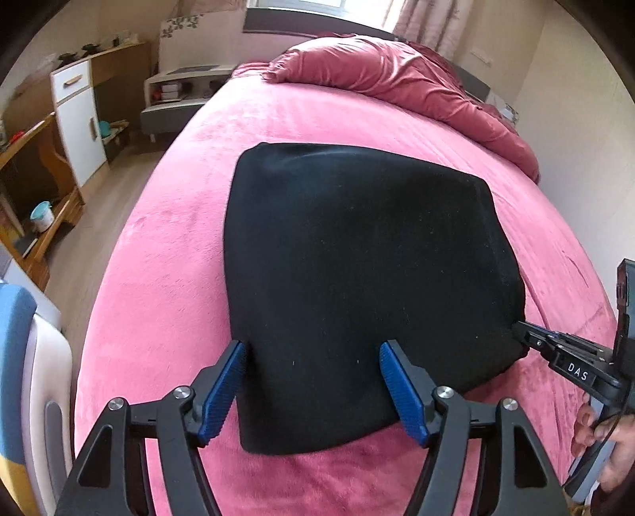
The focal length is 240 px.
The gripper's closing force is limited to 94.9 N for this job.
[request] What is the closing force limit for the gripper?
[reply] The closing force limit is 94.9 N.
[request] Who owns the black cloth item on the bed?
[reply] I can't tell from the photo who owns it.
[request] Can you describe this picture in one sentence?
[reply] A black cloth item lies spread out on a bed with pink covers in a bedroom, with two dark grippers with blue pads in front of it and a hand at the right edge.
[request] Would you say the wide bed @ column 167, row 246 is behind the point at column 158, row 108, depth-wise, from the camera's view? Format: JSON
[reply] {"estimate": false}
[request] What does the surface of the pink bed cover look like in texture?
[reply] Soft and plush, like velvet
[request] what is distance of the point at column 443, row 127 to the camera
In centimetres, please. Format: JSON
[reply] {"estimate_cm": 72.0}
